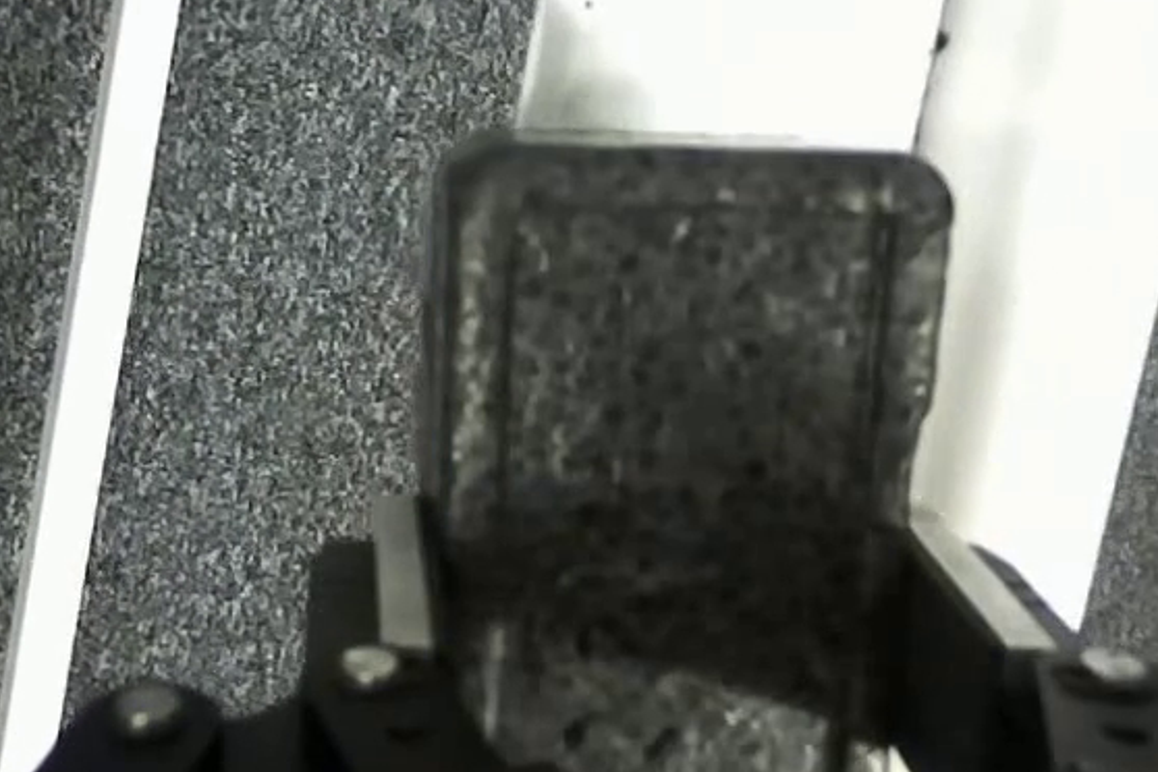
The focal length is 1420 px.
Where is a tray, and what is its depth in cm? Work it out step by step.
Location: (696, 387)
Edge pixels: (421, 486), (884, 533)
Size in the image = √((884 − 421)² + (533 − 486)²) = 465 px
True size ≈ 5.1 cm
Depth = focal length × true size ÷ size in the image = 1420 × 5.1 ÷ 465 = 15.6 cm
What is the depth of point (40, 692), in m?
0.813
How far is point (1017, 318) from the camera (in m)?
0.202
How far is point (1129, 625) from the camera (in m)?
1.357
